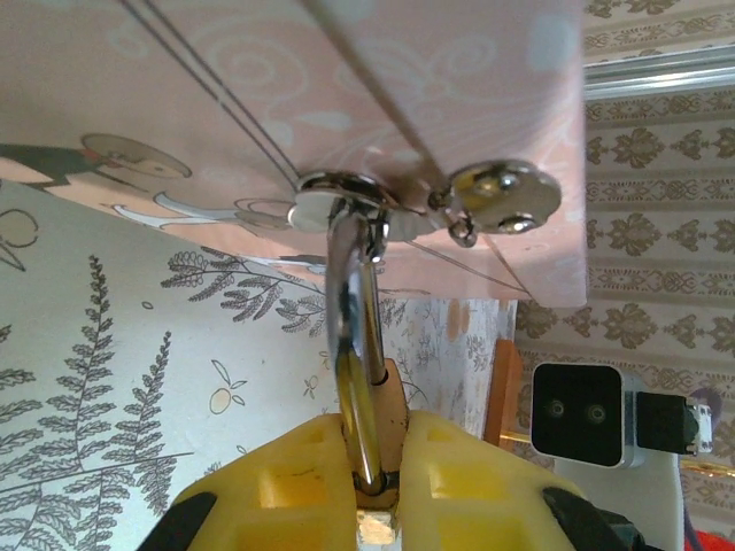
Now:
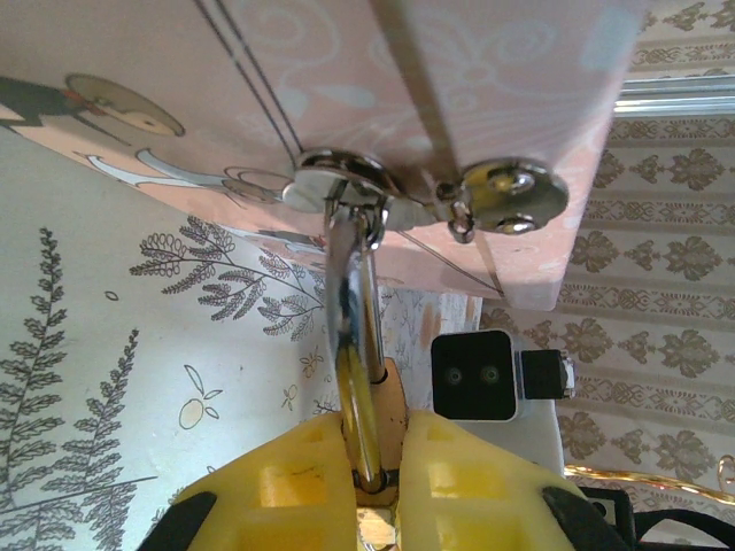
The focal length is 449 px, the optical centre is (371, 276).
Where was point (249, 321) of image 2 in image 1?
[268, 321]
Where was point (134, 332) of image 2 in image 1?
[168, 334]
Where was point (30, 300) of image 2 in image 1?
[85, 312]
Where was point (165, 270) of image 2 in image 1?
[191, 281]
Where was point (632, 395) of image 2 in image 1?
[680, 381]
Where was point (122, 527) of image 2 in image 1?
[167, 492]
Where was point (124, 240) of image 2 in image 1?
[155, 260]
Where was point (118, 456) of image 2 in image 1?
[160, 434]
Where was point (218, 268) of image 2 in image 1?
[237, 276]
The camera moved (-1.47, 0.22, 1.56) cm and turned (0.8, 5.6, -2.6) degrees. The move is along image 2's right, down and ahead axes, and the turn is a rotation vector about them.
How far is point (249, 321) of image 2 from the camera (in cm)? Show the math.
In image 1: (268, 321)
Lens distortion: small
With the camera's turn undone = (268, 321) rotated by (-0.8, -5.6, 2.6) degrees = (218, 323)
Parallax in x = 218 - 249 = -31 px
Pixels from centre = 218 - 371 = -153 px
Depth = (focal length * move right - pixels from centre * move ahead) / parallax = (449 * (-1.47) - (-153) * 1.56) / (-31) = (-660.03 - (-238.68)) / (-31) = -421.35 / (-31) = 13.6 cm
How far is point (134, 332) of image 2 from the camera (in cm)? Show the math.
In image 1: (168, 334)
Lens distortion: small
With the camera's turn undone = (168, 334) rotated by (-0.8, -5.6, 2.6) degrees = (109, 333)
Parallax in x = 109 - 134 = -25 px
Pixels from centre = 109 - 371 = -262 px
Depth = (focal length * move right - pixels from centre * move ahead) / parallax = (449 * (-1.47) - (-262) * 1.56) / (-25) = (-660.03 - (-408.72)) / (-25) = -251.31 / (-25) = 10.1 cm
